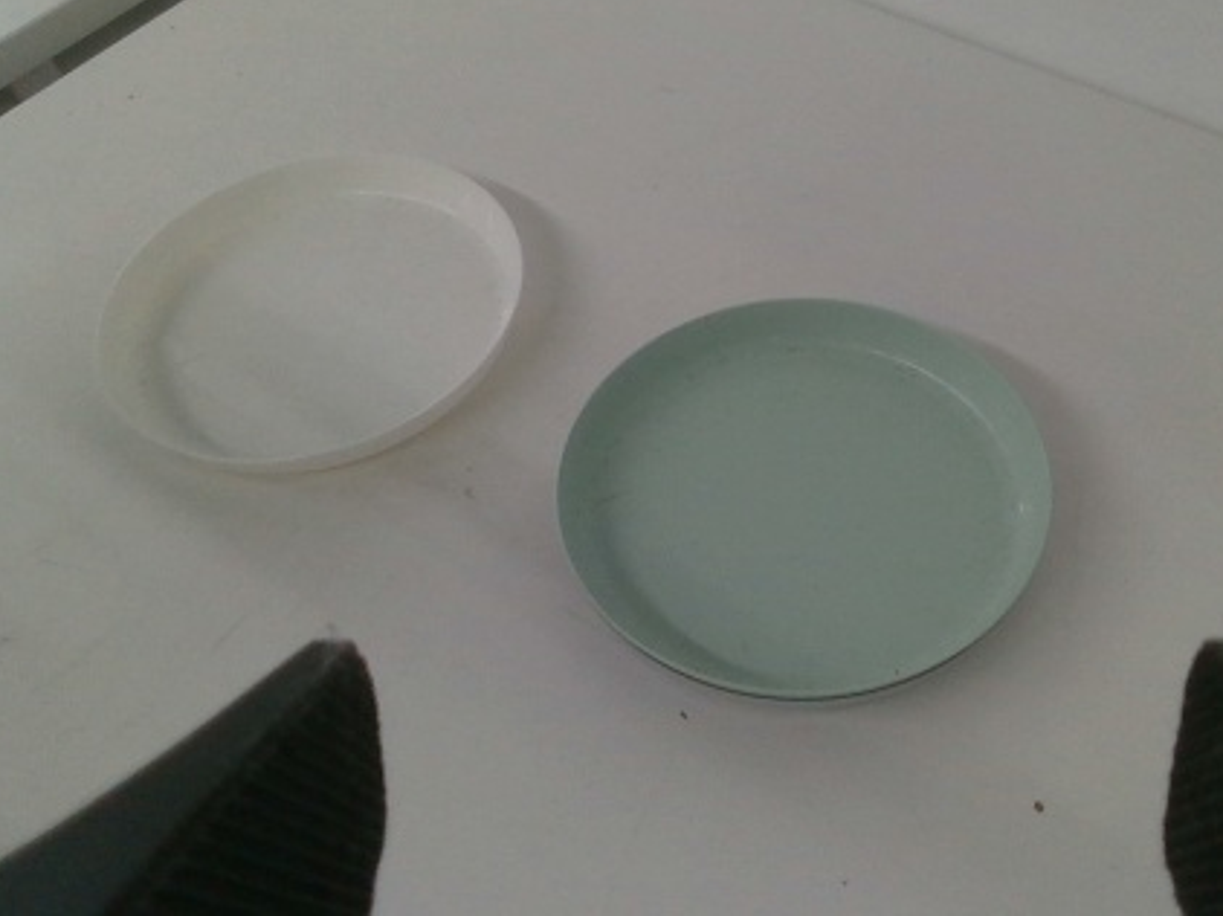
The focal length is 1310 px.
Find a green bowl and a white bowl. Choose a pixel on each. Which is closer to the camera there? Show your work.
Green bowl: at (792, 500), depth ≈ 51.5 cm
White bowl: at (317, 308), depth ≈ 59.7 cm
Depths: 51.5 < 59.7
Closer: green bowl
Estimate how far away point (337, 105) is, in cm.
68.5
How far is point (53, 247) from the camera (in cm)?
63.7
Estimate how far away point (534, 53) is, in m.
0.700
